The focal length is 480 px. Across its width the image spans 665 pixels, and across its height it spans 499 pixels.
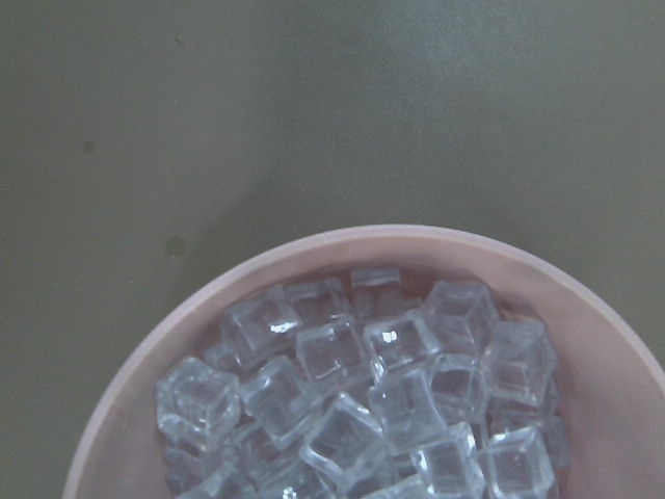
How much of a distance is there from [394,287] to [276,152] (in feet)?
0.320

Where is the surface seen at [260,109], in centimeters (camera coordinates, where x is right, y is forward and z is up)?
(-3.8, 24.6, 7.1)

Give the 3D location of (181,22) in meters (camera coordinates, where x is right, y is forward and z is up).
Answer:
(-0.078, 0.244, 0.115)

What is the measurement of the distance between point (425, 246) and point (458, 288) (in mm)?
39

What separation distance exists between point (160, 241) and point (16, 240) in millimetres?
70

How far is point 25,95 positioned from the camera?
0.238 meters

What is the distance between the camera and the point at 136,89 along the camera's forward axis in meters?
0.242

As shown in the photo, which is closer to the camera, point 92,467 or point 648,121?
point 92,467

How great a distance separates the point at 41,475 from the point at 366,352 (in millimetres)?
178

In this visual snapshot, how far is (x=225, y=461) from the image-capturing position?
182mm

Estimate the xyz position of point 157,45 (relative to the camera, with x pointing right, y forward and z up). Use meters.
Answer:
(-0.089, 0.243, 0.103)

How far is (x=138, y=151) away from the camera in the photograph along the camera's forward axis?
0.241 metres

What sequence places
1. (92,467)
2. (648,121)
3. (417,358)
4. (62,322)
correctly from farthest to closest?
(648,121)
(62,322)
(417,358)
(92,467)

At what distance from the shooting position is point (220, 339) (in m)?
0.181

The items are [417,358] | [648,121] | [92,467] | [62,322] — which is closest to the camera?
[92,467]

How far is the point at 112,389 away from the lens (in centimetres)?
14.1

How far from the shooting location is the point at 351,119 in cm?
24.9

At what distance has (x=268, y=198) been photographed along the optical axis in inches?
9.64

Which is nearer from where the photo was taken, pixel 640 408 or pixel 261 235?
pixel 640 408

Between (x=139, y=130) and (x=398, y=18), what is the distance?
5.73 inches

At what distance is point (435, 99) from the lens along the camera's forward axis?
25.2cm

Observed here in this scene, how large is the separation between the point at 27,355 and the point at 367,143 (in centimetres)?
19.9

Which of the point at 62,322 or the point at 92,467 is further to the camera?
the point at 62,322
